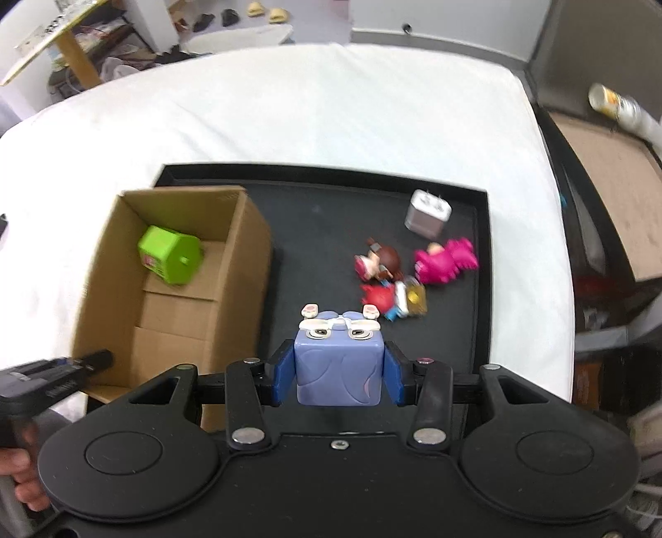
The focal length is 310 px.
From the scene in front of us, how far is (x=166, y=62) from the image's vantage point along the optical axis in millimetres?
1175

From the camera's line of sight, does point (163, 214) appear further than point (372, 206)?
No

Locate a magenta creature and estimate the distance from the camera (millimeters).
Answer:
(445,261), 273 millimeters

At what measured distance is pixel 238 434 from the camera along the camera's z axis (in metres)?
0.057

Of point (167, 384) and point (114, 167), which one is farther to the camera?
point (114, 167)

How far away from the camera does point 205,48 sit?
1.214m

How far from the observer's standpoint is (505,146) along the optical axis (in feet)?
1.180

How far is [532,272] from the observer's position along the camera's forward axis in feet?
0.965

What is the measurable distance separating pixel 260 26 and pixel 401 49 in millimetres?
1376

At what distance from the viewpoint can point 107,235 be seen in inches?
8.95

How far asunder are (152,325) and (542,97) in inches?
30.30

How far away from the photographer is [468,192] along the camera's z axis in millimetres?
304

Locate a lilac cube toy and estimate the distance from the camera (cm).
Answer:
(337,364), 12.1 cm

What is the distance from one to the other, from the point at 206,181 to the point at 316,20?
160.5cm

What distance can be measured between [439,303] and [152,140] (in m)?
0.491

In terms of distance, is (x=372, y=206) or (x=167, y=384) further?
(x=372, y=206)

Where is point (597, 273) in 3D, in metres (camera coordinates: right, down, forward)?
(0.357, -0.001, 0.318)

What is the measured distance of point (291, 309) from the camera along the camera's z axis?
11.66 inches

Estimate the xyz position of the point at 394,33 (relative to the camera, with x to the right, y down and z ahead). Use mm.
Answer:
(254, -1119, 1098)
